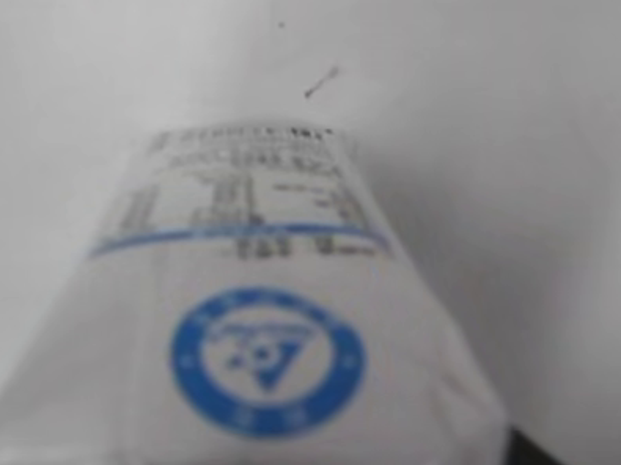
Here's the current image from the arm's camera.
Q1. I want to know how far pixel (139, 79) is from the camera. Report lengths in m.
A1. Roughly 0.15 meters

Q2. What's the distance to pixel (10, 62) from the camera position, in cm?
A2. Roughly 15 centimeters

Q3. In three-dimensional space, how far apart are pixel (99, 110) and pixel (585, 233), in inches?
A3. Roughly 4 inches

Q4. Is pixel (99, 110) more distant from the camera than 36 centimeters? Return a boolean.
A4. False

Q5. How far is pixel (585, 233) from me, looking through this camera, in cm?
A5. Roughly 17 centimeters

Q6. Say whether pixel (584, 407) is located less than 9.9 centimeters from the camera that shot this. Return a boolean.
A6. False

